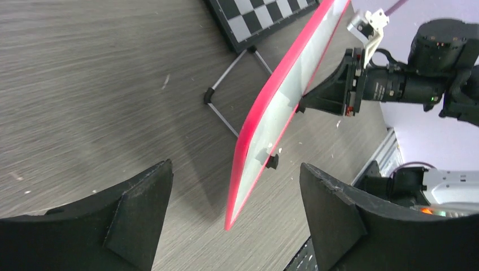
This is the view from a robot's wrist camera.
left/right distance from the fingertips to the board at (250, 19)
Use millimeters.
right 22 millimeters

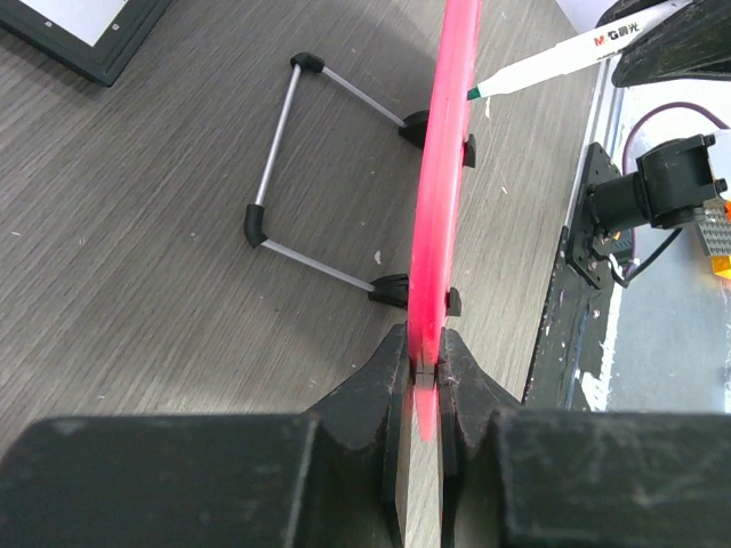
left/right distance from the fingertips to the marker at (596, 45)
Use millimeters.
right 56 millimeters

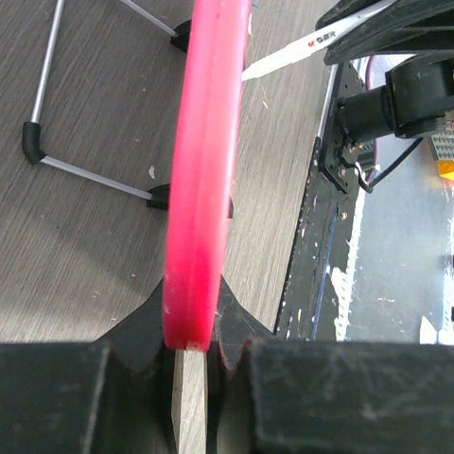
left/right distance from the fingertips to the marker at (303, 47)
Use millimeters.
right 59 millimeters

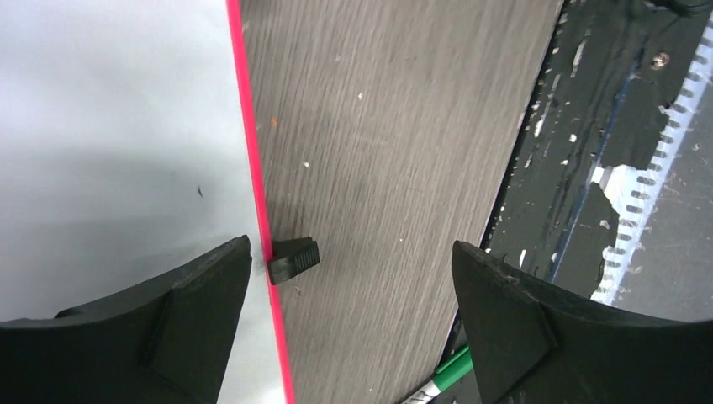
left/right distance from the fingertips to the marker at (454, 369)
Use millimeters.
right 74 millimeters

